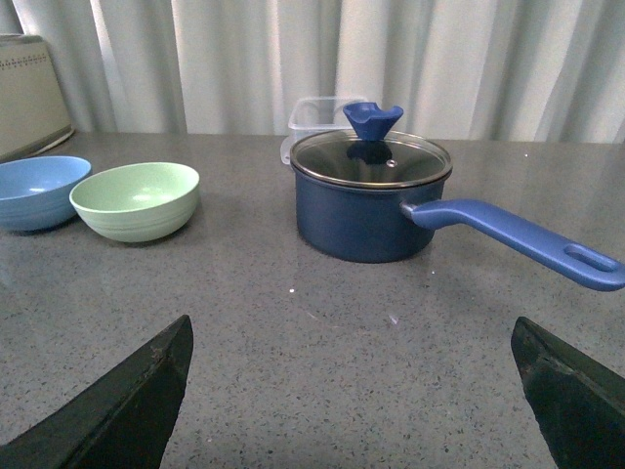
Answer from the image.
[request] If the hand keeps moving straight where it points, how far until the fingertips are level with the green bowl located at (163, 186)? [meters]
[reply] 0.376 meters in the pointing direction.
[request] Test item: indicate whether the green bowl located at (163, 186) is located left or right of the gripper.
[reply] From what I can see, left.
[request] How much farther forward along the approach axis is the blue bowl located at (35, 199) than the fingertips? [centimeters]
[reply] About 29.4 centimeters.
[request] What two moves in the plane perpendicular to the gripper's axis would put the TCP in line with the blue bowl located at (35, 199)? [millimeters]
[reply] Move 300 millimeters left and 97 millimeters down.
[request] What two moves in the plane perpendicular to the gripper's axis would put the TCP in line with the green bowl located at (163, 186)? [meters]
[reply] It's 0.196 meters left and 0.115 meters down.
